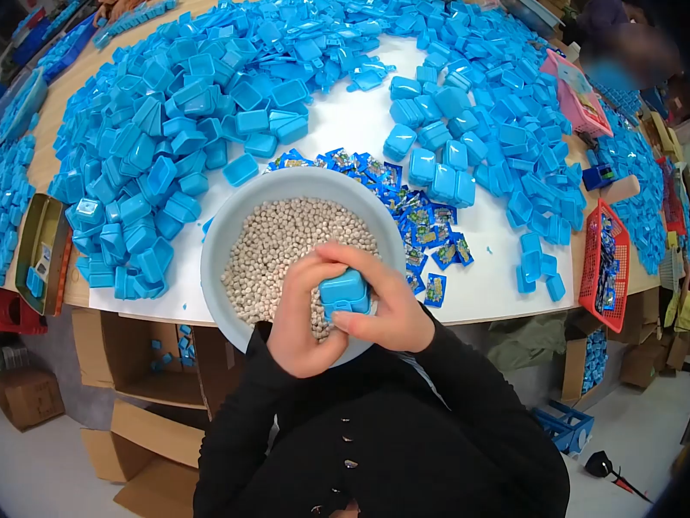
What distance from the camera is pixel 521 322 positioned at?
2.943 feet

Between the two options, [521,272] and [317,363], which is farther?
[521,272]

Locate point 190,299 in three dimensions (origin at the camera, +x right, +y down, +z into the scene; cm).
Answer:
(-25.9, 6.8, 38.9)

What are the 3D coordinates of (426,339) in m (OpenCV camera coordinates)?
(0.082, 0.080, 0.249)

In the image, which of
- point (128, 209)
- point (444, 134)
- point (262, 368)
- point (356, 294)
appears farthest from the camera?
point (444, 134)

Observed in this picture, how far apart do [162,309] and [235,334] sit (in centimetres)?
19.4

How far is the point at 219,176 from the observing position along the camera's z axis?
416 mm

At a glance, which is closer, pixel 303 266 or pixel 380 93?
pixel 303 266

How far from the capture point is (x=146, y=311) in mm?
372

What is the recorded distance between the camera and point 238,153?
16.81 inches

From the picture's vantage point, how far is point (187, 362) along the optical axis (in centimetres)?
96.4

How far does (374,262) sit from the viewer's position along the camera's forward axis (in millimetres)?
236

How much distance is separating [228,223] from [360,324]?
223mm

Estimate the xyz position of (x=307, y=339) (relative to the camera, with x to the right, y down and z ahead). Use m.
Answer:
(-0.033, 0.074, 0.234)

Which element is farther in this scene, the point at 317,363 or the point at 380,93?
the point at 380,93

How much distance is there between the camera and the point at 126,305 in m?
0.368

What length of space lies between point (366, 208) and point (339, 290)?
16.7 centimetres

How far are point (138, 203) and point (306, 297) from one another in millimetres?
341

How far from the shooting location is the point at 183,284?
392mm

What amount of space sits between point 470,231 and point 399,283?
277 millimetres

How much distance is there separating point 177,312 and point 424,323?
0.387 m

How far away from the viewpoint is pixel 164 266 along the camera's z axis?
0.378 metres

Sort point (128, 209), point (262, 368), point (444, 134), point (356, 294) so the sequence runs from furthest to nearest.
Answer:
point (444, 134) → point (128, 209) → point (262, 368) → point (356, 294)
